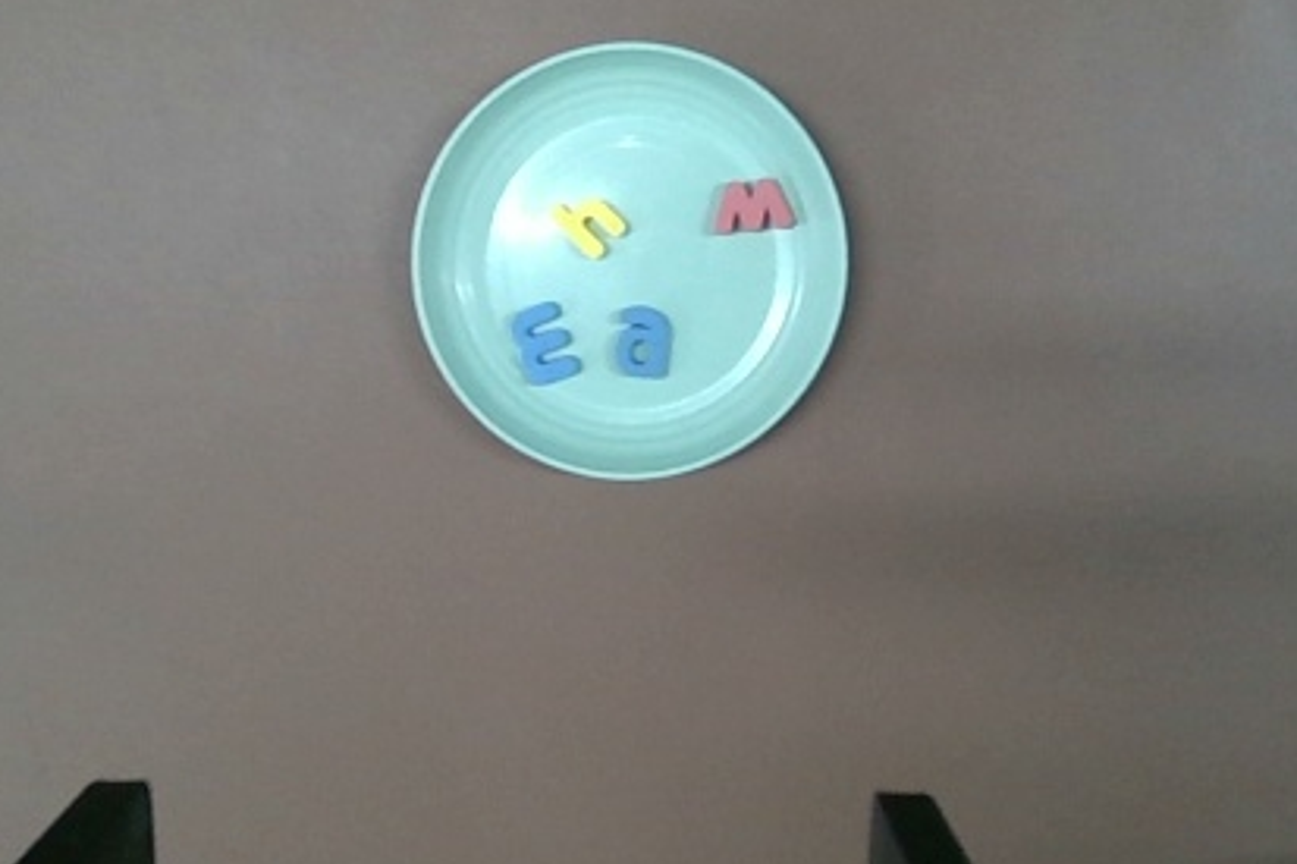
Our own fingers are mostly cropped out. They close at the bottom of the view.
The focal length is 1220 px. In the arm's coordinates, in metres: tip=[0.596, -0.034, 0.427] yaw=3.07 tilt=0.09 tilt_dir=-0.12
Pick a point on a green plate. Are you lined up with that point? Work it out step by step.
Green plate: pixel (661, 428)
Where the gripper would land: (651, 450)
Gap right in the picture: about 0.004 m
Gap up in the picture: about 0.010 m
Picture right, in the arm's axes = (cos(yaw), sin(yaw)) = (cos(3.07), sin(3.07)) = (-0.997, 0.072)
Picture up, in the arm's axes = (-sin(yaw), cos(yaw)) = (-0.072, -0.997)
Move = gap right * picture right + gap up * picture up = 0.004 * (-0.997, 0.072) + 0.010 * (-0.072, -0.997) = (-0.005, -0.010) m
Target = tip + move = (0.596, -0.034) + (-0.005, -0.010) = (0.591, -0.044) m
Distance to move = sqrt((-0.005)^2 + (-0.010)^2) = 0.011 m
Lined up (within 0.02 m)? 0.011 < 0.02, so yes
